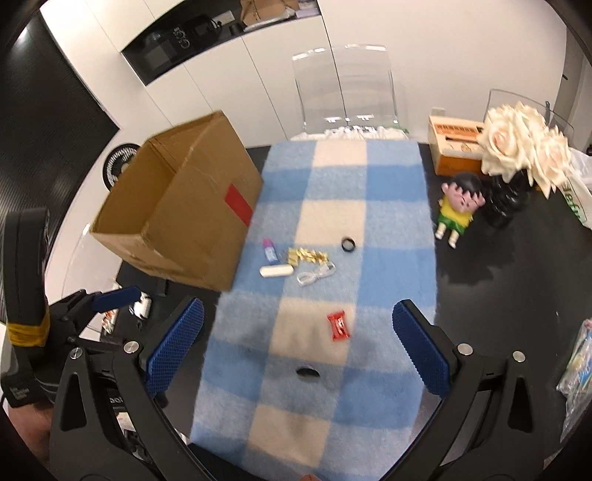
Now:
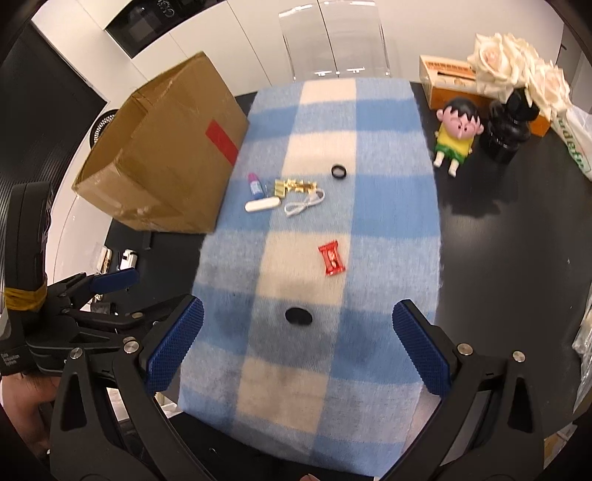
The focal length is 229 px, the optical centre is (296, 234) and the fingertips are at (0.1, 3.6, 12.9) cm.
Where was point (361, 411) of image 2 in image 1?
[358, 450]
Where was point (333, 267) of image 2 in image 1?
[339, 334]
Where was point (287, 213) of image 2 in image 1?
[300, 282]
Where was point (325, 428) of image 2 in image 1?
[326, 463]
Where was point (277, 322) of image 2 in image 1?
[288, 376]
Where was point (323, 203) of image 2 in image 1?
[333, 275]
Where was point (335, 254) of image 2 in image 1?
[341, 323]
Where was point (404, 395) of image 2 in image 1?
[396, 437]
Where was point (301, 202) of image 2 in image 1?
[313, 272]
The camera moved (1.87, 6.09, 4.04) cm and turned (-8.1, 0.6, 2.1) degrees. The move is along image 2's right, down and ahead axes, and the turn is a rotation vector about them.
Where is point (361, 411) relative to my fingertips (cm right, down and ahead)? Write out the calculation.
Same point in image 1: (358, 450)
Lens distortion: too large to triangulate
Estimated depth ~ 23.4 cm
Right of the camera ~ 8.9 cm
Down from the camera ~ 24.4 cm
From the fingertips = (right, down, depth) - fingertips = (8.9, 24.4, 23.4) - (0.1, 3.6, 12.9) = (8.8, 20.8, 10.5) cm
Between the fingers? no
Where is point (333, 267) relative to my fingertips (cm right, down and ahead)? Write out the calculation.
Same point in image 1: (339, 334)
Lens distortion: too large to triangulate
Estimated depth ~ 31.0 cm
Right of the camera = (x - centre x) * depth / focal length = (333 - 296) * 31.0 / 229 = 5.0 cm
Down from the camera = (y - centre y) * depth / focal length = (267 - 234) * 31.0 / 229 = 4.5 cm
From the fingertips = (right, down, depth) - fingertips = (5.0, 4.5, 31.0) - (0.1, 3.6, 12.9) = (4.9, 0.9, 18.1) cm
Between the fingers? no
